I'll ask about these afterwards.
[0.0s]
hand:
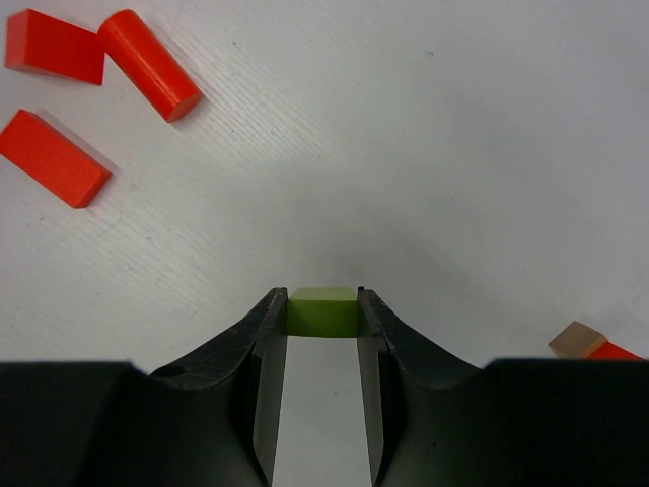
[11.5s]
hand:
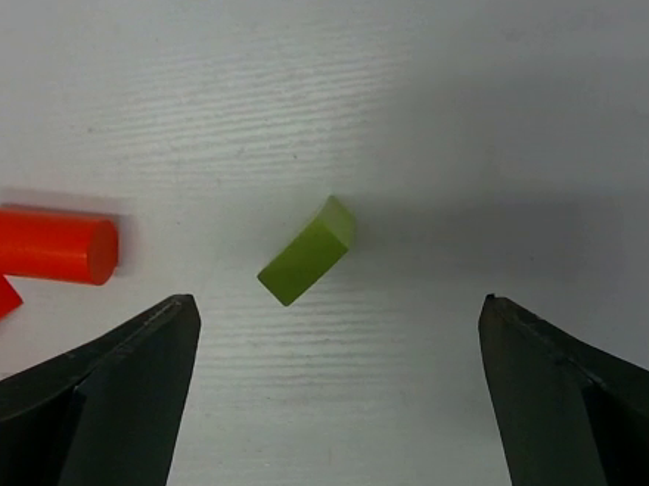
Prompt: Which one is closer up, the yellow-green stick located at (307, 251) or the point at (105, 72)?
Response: The nearer one is the yellow-green stick located at (307, 251).

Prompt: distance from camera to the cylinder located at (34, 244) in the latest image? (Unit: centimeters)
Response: Estimated at 20.1 cm.

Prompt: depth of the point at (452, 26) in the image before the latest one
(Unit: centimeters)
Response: About 23.2 cm from the camera.

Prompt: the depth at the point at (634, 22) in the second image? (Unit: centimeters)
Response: I'd estimate 18.5 cm.

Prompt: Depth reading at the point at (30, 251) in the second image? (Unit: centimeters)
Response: It's about 20.1 cm away.

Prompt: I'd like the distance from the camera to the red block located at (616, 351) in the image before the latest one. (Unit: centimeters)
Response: Approximately 23.9 cm.

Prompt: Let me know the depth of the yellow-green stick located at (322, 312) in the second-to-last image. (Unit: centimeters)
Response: Close to 14.7 cm.

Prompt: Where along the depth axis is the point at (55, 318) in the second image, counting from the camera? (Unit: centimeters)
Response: Looks like 22.9 cm.

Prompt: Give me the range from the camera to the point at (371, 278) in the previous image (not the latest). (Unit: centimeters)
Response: That's 25.1 cm.

